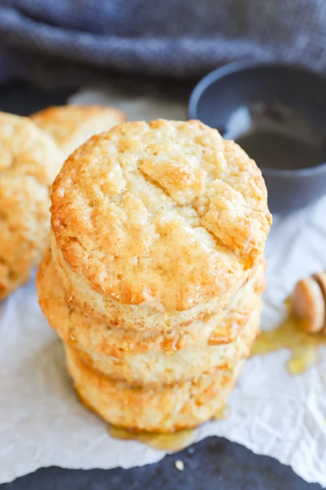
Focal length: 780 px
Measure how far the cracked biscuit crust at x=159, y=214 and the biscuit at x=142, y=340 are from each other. Looks like 1.6in.
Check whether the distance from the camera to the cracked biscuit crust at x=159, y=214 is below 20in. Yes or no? Yes.
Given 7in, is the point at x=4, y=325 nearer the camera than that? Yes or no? No.
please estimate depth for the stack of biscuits About 9.3in from the camera.
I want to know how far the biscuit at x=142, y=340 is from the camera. Close to 9.9in.
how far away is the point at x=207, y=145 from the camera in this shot Somewhere near 10.3in.
